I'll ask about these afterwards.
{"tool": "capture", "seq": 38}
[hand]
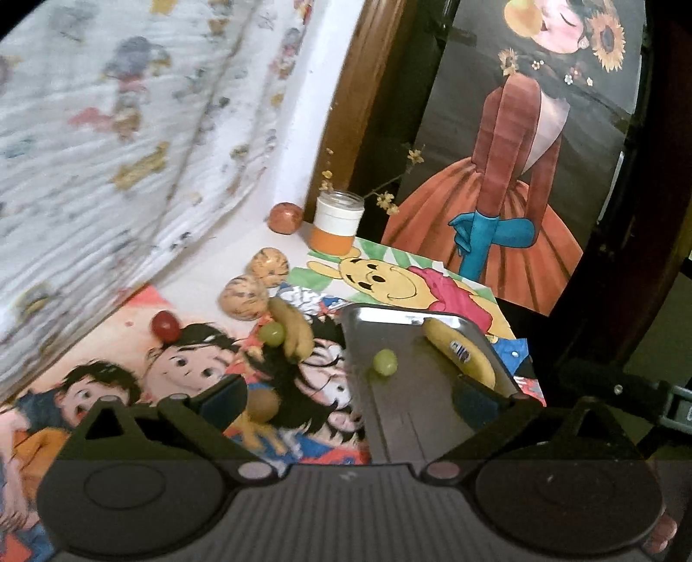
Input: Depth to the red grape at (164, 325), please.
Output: 271 mm
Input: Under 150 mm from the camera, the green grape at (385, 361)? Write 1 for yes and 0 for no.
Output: 0
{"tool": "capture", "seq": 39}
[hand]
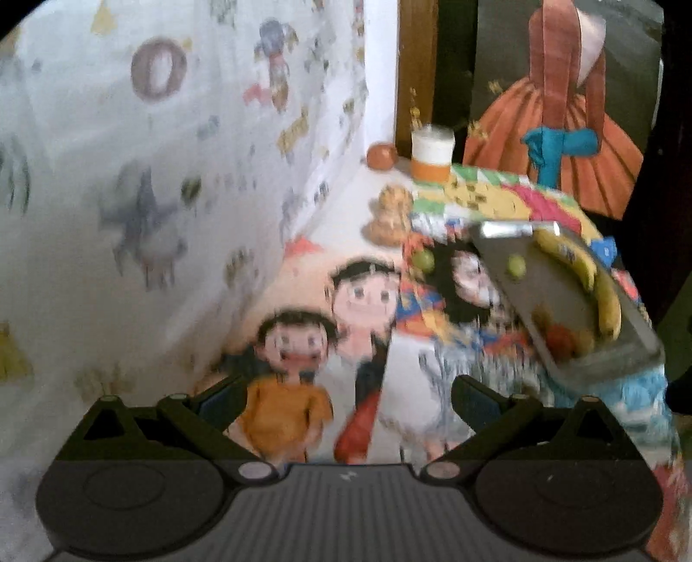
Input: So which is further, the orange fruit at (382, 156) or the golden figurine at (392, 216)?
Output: the orange fruit
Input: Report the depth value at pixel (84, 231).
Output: 104 mm
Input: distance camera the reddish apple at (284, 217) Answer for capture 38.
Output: 577 mm
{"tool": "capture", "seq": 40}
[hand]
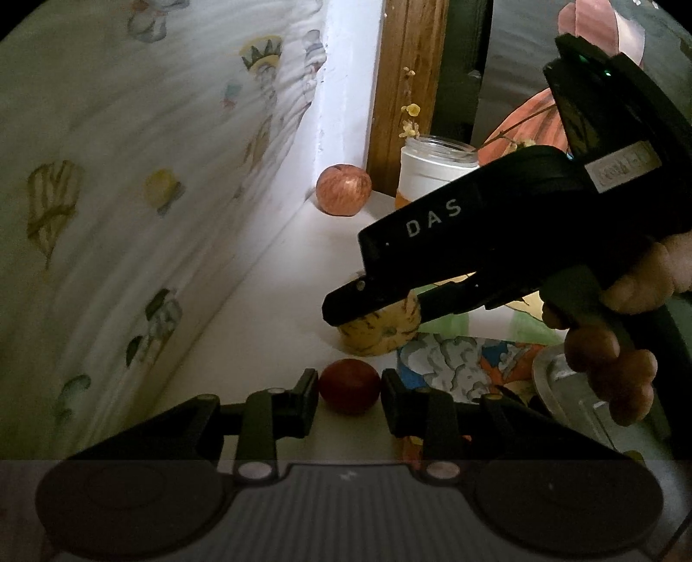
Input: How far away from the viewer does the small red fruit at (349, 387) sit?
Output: 152 mm
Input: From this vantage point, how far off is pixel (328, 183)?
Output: 339 mm
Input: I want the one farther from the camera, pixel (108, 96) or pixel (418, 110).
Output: pixel (418, 110)
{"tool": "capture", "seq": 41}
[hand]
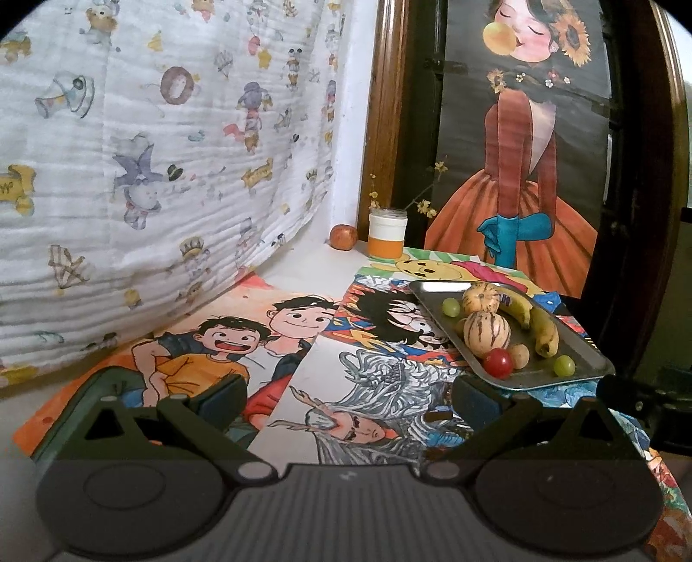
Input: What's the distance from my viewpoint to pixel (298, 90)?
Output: 389 mm
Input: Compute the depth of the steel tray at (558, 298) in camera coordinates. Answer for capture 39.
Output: 338 mm
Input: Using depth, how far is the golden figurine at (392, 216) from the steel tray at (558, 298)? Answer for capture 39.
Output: 235 mm
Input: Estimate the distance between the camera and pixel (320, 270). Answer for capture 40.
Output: 271 mm
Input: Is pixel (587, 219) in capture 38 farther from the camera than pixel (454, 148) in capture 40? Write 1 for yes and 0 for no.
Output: 1
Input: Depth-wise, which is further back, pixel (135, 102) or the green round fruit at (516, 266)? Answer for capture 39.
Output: the green round fruit at (516, 266)
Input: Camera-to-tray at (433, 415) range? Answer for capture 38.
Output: 298 mm
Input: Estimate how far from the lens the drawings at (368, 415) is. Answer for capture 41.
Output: 223 mm
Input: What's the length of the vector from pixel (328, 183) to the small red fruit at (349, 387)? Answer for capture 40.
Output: 255 mm
